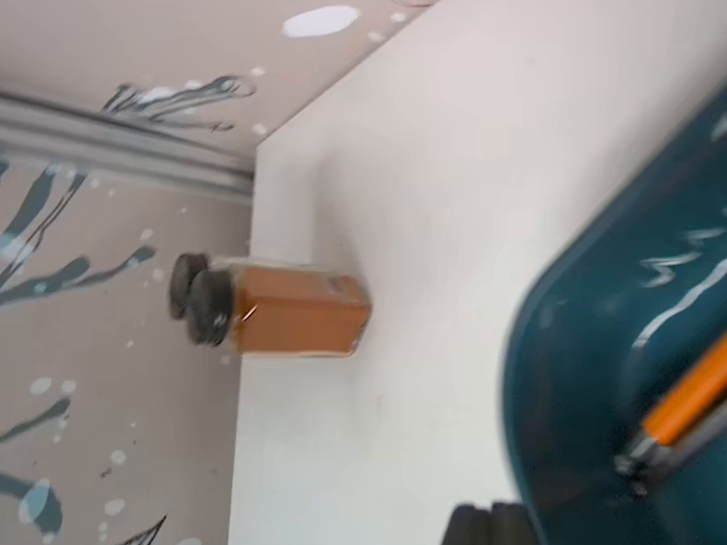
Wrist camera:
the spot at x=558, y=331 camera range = 21 cm
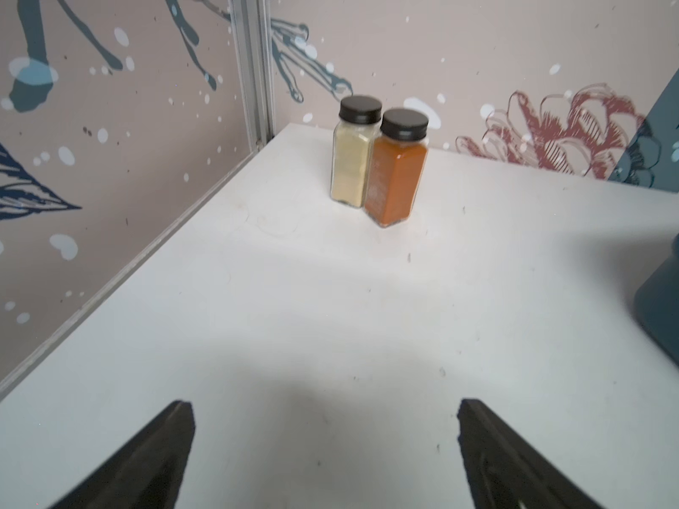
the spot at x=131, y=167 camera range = 30 cm
